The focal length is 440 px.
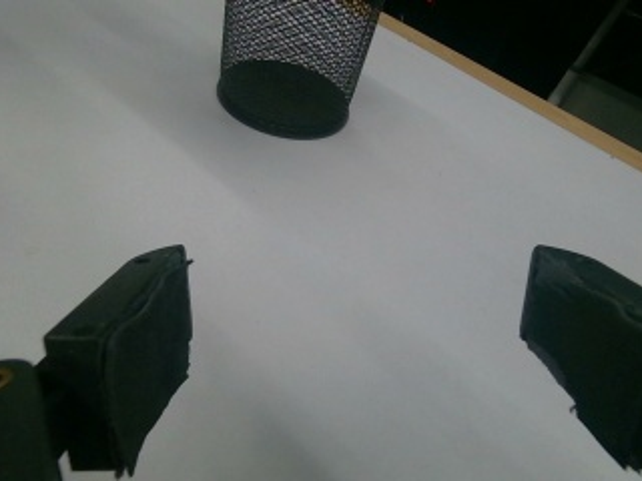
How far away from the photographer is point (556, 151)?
1.057 feet

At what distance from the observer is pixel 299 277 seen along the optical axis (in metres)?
0.183

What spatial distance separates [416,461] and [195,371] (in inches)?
3.07

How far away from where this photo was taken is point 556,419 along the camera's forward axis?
0.164 metres

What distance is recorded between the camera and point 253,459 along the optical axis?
13.0cm

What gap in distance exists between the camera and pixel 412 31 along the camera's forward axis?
48.3 centimetres

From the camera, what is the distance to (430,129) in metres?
0.298

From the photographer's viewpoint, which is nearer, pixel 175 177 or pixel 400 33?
pixel 175 177

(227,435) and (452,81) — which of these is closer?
(227,435)

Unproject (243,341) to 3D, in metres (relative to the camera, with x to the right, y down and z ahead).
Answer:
(-0.028, 0.036, 0.156)

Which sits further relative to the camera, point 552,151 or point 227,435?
point 552,151

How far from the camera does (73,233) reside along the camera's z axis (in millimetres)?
171

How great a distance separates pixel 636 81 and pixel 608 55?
0.403 feet

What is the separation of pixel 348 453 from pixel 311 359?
34 millimetres

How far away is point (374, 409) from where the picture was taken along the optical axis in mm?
150

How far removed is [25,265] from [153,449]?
0.084m

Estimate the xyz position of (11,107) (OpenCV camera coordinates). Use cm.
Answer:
(-15.3, -6.6, 21.3)
